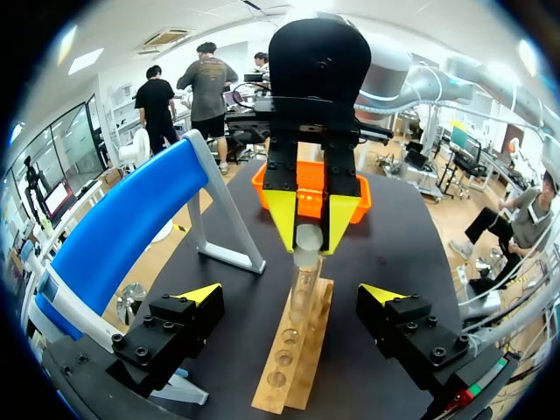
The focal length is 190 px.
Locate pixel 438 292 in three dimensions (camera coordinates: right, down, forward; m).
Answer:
(0.340, 0.167, 0.294)

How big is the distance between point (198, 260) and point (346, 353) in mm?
356

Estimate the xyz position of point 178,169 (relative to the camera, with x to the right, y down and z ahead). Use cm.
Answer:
(-13.4, -6.0, 19.0)

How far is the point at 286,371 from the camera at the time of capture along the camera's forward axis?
20.1cm

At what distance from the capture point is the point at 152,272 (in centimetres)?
116.5

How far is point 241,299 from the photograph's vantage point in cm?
31.7

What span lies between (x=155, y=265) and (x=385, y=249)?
159.6 centimetres

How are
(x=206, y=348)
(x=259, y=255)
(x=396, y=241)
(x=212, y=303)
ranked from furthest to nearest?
(x=396, y=241), (x=259, y=255), (x=206, y=348), (x=212, y=303)

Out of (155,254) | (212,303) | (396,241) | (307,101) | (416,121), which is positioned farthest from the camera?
(416,121)

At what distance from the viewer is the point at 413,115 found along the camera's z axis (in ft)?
9.823

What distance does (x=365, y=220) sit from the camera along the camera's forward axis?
0.472 meters

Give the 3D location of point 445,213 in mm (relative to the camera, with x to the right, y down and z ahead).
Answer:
(1892, -71, 1646)

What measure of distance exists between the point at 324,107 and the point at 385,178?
61.3 cm

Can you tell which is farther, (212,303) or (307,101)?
(307,101)

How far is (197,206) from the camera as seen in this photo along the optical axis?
11.91 inches

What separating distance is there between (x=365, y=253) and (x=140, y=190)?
1.389ft

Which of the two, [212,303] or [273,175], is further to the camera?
[273,175]

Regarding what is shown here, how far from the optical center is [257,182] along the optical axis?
0.472 m

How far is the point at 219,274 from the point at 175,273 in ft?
0.362

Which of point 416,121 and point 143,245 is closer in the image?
point 143,245

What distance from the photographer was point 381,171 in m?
2.292

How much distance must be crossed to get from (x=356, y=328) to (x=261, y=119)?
340 mm

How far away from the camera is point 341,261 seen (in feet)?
1.246
